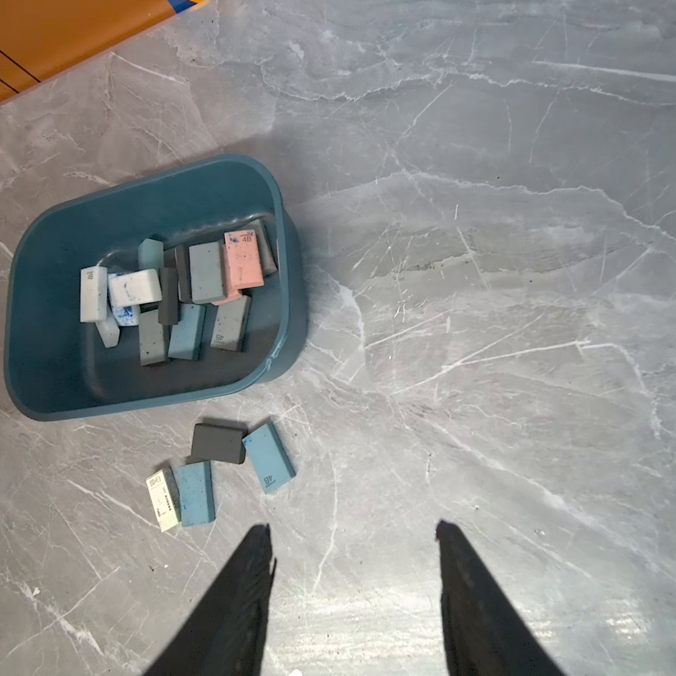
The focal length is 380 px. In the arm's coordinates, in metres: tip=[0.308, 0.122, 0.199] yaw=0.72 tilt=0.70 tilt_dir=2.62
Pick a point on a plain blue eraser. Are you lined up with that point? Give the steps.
Plain blue eraser: at (274, 470)
Where the gripper would land if lowered straight down: (425, 457)
Error right in the picture ≈ -0.113 m
Error up in the picture ≈ -0.012 m
Picture right, in the arm's axes = (cos(yaw), sin(yaw)) = (cos(0.72), sin(0.72)) = (0.752, 0.659)
Picture up, in the arm's axes = (-sin(yaw), cos(yaw)) = (-0.659, 0.752)
Move = error right · picture right + error up · picture up = -0.113 · (0.752, 0.659) + (-0.012) · (-0.659, 0.752) = (-0.077, -0.083) m
Target = tip + move = (0.308, 0.122) + (-0.077, -0.083) = (0.231, 0.039) m
Distance to move = √((-0.077)² + (-0.083)²) = 0.113 m
Lined up (within 0.02 m)? 0.113 ≥ 0.02, so no
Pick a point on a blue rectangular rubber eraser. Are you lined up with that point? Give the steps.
Blue rectangular rubber eraser: at (184, 346)
Where the gripper would land if lowered straight down: (425, 457)
Error right in the picture ≈ -0.199 m
Error up in the picture ≈ 0.079 m
Picture right, in the arm's axes = (cos(yaw), sin(yaw)) = (cos(0.72), sin(0.72)) = (0.752, 0.659)
Picture up, in the arm's axes = (-sin(yaw), cos(yaw)) = (-0.659, 0.752)
Move = error right · picture right + error up · picture up = -0.199 · (0.752, 0.659) + 0.079 · (-0.659, 0.752) = (-0.202, -0.072) m
Target = tip + move = (0.308, 0.122) + (-0.202, -0.072) = (0.106, 0.050) m
Distance to move = √((-0.202)² + (-0.072)²) = 0.214 m
Lined up (within 0.02 m)? 0.214 ≥ 0.02, so no
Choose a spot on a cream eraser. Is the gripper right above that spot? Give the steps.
Cream eraser: at (132, 289)
Where the gripper would land if lowered straight down: (425, 457)
Error right in the picture ≈ -0.235 m
Error up in the picture ≈ 0.121 m
Picture right, in the arm's axes = (cos(yaw), sin(yaw)) = (cos(0.72), sin(0.72)) = (0.752, 0.659)
Picture up, in the arm's axes = (-sin(yaw), cos(yaw)) = (-0.659, 0.752)
Move = error right · picture right + error up · picture up = -0.235 · (0.752, 0.659) + 0.121 · (-0.659, 0.752) = (-0.256, -0.064) m
Target = tip + move = (0.308, 0.122) + (-0.256, -0.064) = (0.052, 0.058) m
Distance to move = √((-0.256)² + (-0.064)²) = 0.264 m
Lined up (within 0.02 m)? 0.264 ≥ 0.02, so no
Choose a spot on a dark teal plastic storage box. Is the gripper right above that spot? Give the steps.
Dark teal plastic storage box: at (68, 378)
Where the gripper would land if lowered straight down: (425, 457)
Error right in the picture ≈ -0.307 m
Error up in the picture ≈ 0.053 m
Picture right, in the arm's axes = (cos(yaw), sin(yaw)) = (cos(0.72), sin(0.72)) = (0.752, 0.659)
Picture up, in the arm's axes = (-sin(yaw), cos(yaw)) = (-0.659, 0.752)
Move = error right · picture right + error up · picture up = -0.307 · (0.752, 0.659) + 0.053 · (-0.659, 0.752) = (-0.266, -0.162) m
Target = tip + move = (0.308, 0.122) + (-0.266, -0.162) = (0.042, -0.040) m
Distance to move = √((-0.266)² + (-0.162)²) = 0.311 m
Lined up (within 0.02 m)? 0.311 ≥ 0.02, so no
